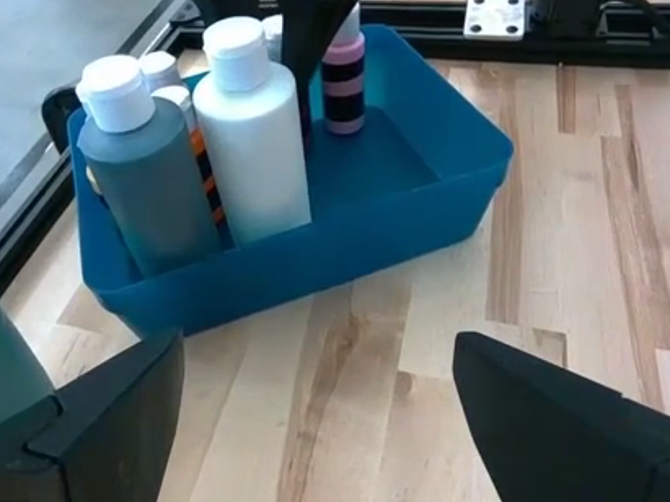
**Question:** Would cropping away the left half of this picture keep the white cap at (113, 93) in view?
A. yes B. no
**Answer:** B. no

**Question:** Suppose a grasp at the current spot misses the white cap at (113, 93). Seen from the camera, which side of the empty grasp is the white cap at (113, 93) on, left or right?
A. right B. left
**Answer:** B. left

